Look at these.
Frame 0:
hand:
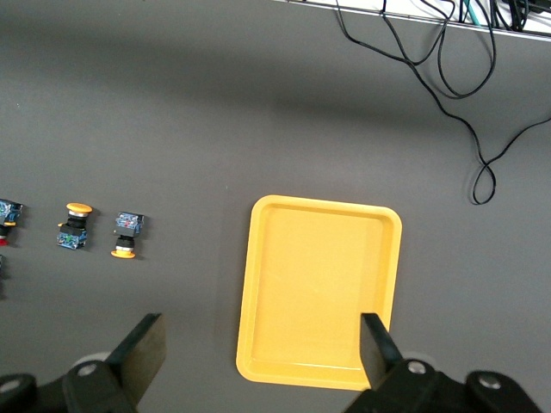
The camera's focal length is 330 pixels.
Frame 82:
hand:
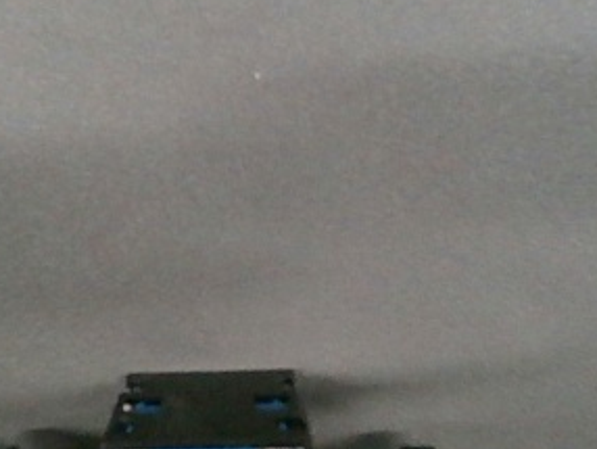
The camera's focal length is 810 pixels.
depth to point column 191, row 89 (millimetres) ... 140
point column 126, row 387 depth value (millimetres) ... 153
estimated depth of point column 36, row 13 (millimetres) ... 134
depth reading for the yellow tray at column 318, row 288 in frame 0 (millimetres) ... 614
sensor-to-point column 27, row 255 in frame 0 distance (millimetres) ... 605
